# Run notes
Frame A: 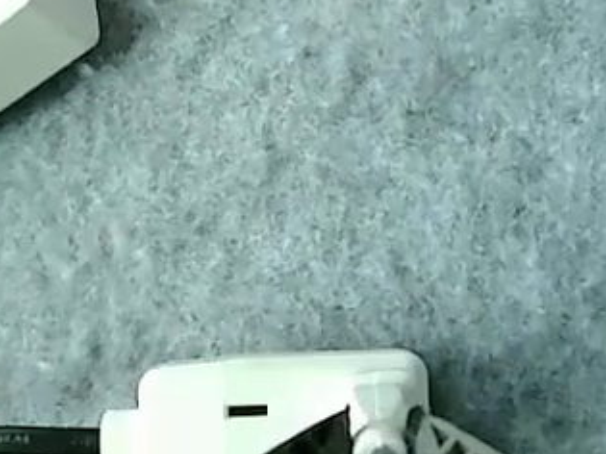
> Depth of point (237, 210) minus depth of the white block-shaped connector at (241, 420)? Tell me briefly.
Around 5.6 cm, I think.
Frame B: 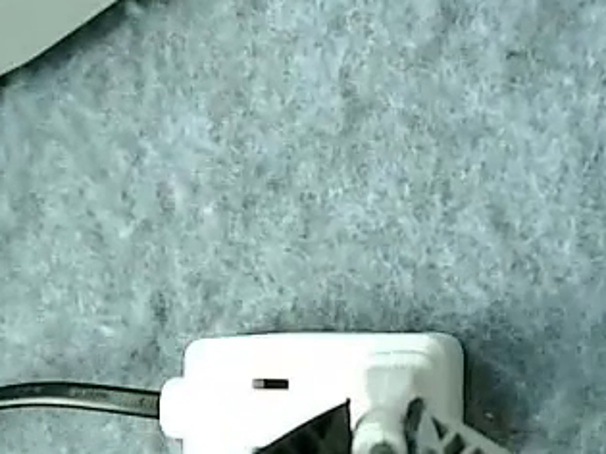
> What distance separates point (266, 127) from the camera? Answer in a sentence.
It's roughly 21.3 cm from the lens.
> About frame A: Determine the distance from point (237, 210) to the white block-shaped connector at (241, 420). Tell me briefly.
Approximately 7.1 cm.
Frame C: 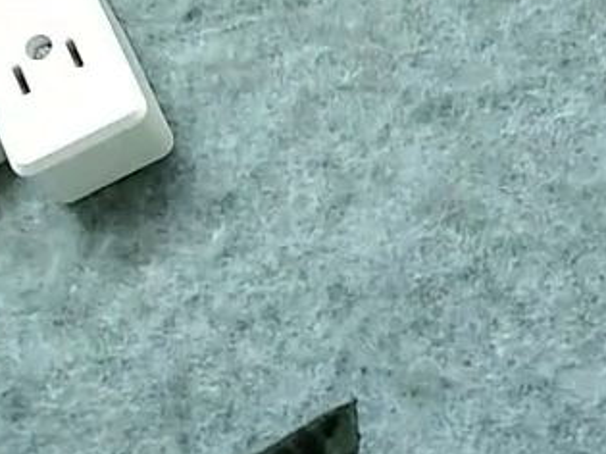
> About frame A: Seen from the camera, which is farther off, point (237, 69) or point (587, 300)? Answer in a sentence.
Point (237, 69) is the farther one.
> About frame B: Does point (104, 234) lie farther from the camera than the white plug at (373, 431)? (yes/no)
Yes.
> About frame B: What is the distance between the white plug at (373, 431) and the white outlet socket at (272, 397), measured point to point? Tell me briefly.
4.5 cm or so.
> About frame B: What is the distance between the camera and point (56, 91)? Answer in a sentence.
That's 24.9 cm.
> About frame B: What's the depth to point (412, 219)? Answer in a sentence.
The depth is 19.1 cm.
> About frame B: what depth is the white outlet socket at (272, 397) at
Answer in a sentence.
The camera is 17.5 cm from the white outlet socket at (272, 397).
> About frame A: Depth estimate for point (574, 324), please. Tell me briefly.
Depth: 18.3 cm.
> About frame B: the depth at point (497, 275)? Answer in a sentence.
That's 18.0 cm.
